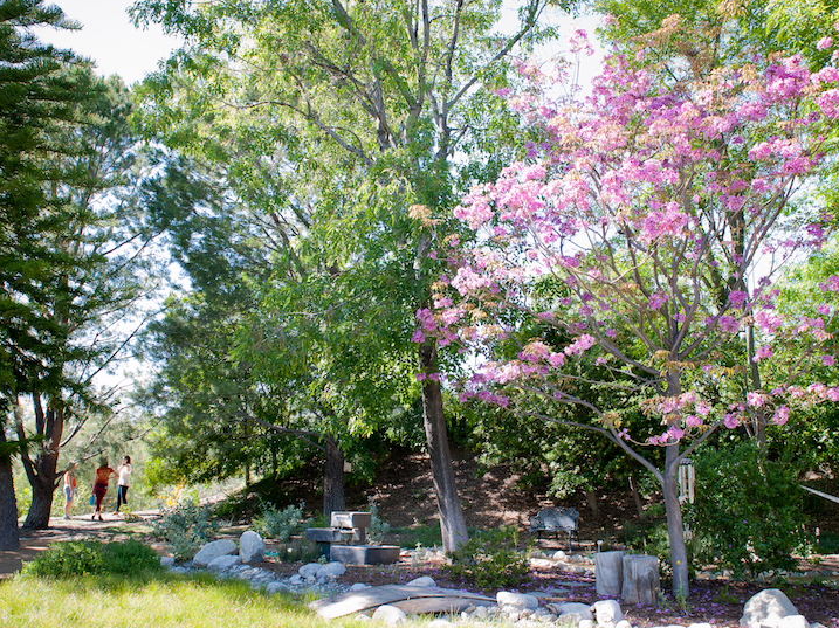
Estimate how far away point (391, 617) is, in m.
4.961
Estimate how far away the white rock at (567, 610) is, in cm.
588.3
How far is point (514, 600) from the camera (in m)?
5.906
